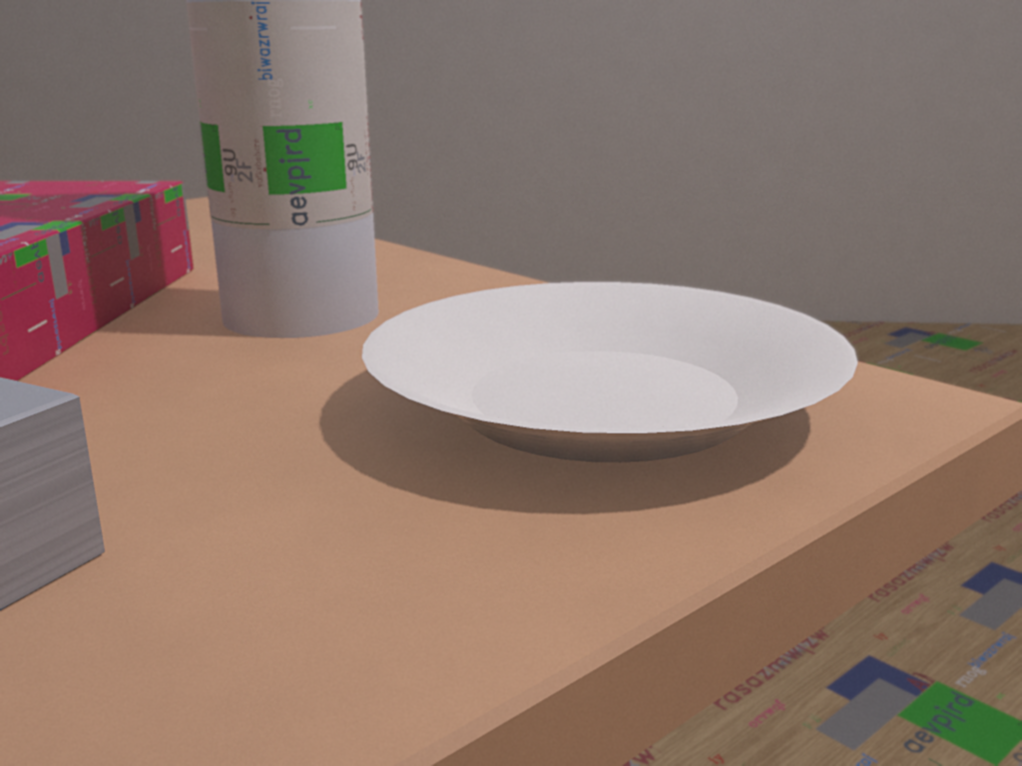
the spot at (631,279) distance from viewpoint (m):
3.07
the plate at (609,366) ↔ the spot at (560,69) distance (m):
2.72
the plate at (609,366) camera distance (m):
0.32
